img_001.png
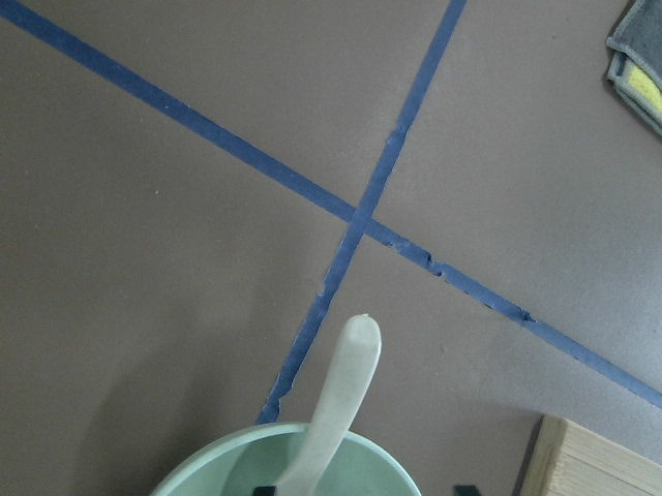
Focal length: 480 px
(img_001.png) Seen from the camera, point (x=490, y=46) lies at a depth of 31 centimeters.
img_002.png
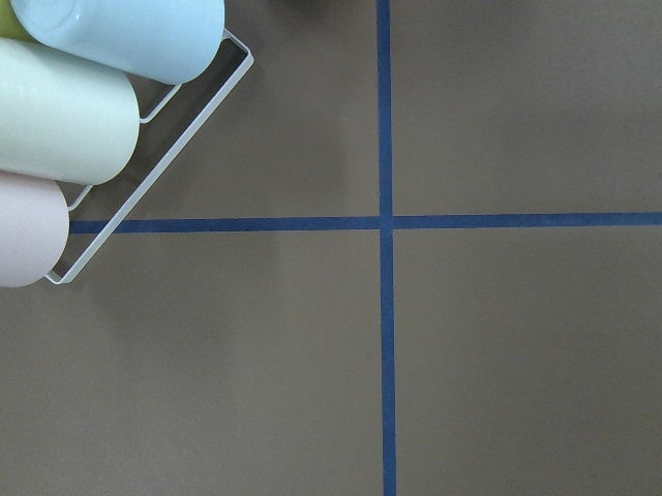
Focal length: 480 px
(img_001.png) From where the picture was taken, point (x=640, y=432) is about 33 centimeters away.
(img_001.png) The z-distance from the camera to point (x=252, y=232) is 24 centimeters.
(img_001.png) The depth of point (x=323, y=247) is 26 centimeters.
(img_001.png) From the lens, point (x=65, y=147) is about 22 centimeters away.
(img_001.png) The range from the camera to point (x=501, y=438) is 29 centimeters.
